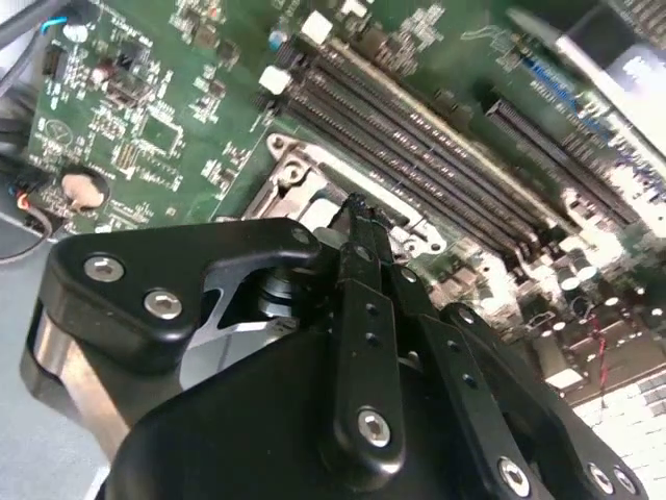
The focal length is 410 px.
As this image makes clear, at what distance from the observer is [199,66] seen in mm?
164

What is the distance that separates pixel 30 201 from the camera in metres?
0.195

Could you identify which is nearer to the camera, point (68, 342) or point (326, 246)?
point (68, 342)

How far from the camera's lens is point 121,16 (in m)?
0.155

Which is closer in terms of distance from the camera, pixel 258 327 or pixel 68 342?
pixel 68 342

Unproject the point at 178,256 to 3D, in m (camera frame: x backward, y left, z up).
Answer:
(-0.083, 0.031, -0.002)

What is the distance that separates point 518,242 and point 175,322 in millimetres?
176

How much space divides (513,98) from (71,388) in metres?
0.169

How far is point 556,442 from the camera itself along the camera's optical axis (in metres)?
0.083

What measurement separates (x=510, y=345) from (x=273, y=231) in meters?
0.200

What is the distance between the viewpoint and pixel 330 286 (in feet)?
0.374

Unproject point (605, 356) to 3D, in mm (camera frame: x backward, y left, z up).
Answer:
(-225, -151, -60)

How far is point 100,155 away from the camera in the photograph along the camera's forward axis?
19.4 cm

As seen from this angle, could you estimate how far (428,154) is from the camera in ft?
0.577

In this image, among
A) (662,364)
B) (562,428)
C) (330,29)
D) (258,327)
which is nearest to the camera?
(562,428)

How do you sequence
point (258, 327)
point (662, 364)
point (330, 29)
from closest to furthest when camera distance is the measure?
point (258, 327) → point (330, 29) → point (662, 364)

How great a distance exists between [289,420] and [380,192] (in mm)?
140

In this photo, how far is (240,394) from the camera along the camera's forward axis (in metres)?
0.066

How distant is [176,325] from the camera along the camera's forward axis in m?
0.069

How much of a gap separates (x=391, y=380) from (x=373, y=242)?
6.6 cm

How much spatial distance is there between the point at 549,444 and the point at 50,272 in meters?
0.100

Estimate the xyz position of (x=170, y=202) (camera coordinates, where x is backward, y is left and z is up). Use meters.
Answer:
(-0.208, 0.081, 0.023)
